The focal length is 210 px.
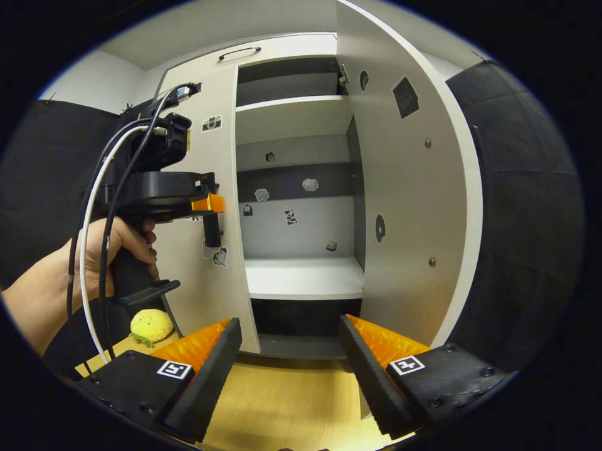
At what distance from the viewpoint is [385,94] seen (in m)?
0.155

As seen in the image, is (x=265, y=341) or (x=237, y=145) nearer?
(x=265, y=341)

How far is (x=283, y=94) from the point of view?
52.9 cm

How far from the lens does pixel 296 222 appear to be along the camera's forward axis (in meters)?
0.608

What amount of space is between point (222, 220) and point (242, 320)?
236 mm

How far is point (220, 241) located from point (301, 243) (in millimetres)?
339

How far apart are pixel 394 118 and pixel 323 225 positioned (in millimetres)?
463

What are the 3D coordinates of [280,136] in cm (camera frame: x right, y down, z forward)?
(-5.7, -30.9, 55.4)

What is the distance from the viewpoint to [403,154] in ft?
0.519

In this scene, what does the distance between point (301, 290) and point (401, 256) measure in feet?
0.809

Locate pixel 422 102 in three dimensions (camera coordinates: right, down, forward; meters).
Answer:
(0.088, -0.099, 0.096)

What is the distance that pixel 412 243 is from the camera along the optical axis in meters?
0.157

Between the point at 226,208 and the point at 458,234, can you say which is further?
the point at 226,208

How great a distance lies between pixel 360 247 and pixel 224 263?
0.350m

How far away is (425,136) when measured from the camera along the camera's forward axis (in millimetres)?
111

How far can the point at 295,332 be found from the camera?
463 mm

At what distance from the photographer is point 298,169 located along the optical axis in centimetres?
58.6

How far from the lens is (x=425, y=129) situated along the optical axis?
0.354ft

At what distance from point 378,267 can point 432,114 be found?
0.229 meters

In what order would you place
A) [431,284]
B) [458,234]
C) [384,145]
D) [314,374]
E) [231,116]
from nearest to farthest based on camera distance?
[458,234], [431,284], [384,145], [231,116], [314,374]

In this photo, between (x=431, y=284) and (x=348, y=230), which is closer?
(x=431, y=284)

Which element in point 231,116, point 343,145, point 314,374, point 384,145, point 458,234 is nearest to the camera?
point 458,234

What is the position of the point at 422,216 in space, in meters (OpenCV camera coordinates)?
(0.096, -0.009, 0.138)
